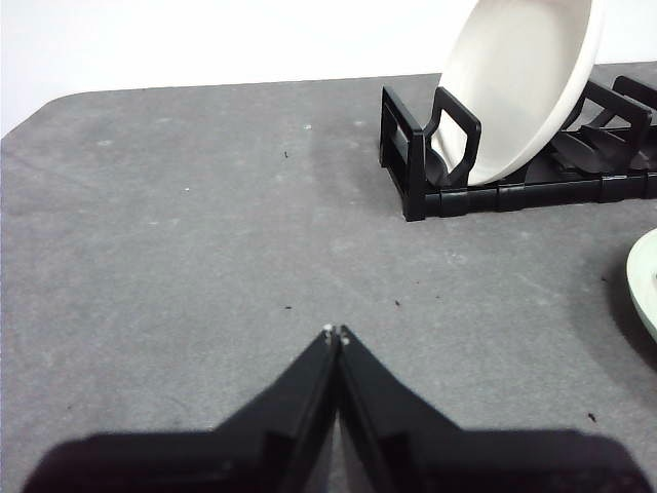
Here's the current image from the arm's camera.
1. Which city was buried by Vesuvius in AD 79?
Pompeii was buried when Vesuvius erupted in AD 79.
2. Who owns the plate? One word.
Unknown
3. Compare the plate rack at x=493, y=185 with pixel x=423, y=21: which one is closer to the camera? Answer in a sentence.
Weighing the plate rack at x=493, y=185 against pixel x=423, y=21 for camera distance, the nearer is the plate rack at x=493, y=185.
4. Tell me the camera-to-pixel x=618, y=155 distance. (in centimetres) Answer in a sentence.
The estimated depth of pixel x=618, y=155 from the camera is 40.2 cm.
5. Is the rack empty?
No, it isn't.
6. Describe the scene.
A black rack holding a tilted white plate stands near the back of a grey surface, with a plain white background behind it. Part of another pale, rounded object shows at the right edge. Dark gripper fingers reach in from the bottom of the view.
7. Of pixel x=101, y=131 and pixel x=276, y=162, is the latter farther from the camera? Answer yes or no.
No.
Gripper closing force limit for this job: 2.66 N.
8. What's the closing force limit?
The gripper's closing force limit is 2.66 N.
